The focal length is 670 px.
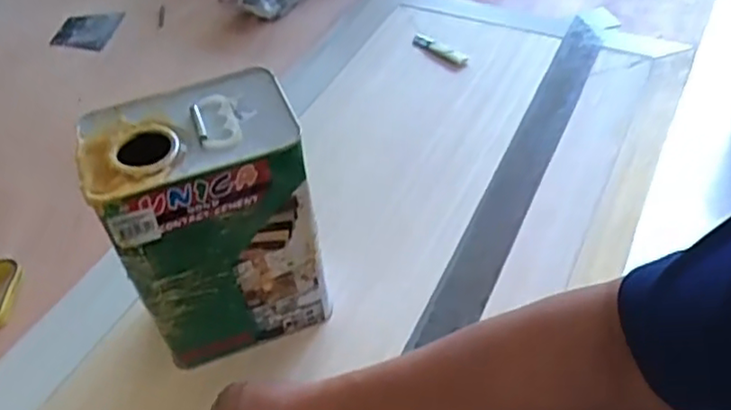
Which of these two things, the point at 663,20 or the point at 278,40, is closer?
the point at 663,20

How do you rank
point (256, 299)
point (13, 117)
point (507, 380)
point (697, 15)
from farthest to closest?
point (13, 117) > point (697, 15) > point (256, 299) > point (507, 380)

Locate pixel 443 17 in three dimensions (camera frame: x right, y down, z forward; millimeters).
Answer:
(118, -285, 1016)

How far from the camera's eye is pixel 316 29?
3.729 feet

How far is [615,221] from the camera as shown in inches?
27.20

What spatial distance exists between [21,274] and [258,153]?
0.395 m

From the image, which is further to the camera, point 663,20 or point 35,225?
point 663,20

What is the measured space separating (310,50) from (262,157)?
27.87 inches

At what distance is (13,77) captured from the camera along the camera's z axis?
45.66 inches

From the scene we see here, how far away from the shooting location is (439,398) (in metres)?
0.423

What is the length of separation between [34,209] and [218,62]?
49.3cm

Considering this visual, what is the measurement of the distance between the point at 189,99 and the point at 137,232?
4.69 inches

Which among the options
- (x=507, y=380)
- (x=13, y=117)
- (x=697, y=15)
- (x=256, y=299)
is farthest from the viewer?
(x=13, y=117)

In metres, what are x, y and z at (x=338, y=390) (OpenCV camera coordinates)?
(-0.017, 0.121, 0.437)

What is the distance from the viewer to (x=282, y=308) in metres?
0.606

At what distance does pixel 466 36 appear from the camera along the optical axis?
3.187 feet

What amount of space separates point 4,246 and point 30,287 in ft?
0.264

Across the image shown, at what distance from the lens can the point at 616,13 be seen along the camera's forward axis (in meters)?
1.024

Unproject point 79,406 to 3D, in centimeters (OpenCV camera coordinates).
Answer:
(-24.8, 17.5, 58.0)

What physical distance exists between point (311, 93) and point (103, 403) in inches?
27.31

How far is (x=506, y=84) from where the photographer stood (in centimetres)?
86.8

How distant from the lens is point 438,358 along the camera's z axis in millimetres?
421
